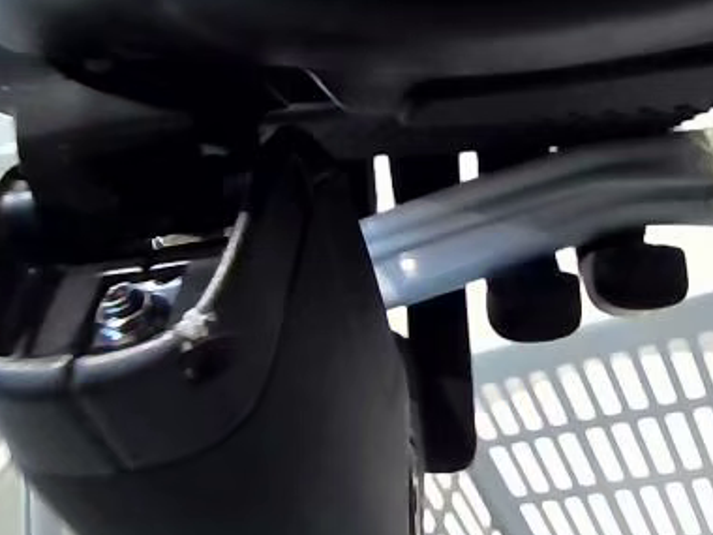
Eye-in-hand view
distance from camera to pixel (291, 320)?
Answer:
6.2 cm
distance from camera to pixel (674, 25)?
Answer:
5.0 cm
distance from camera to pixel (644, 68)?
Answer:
5.8 cm
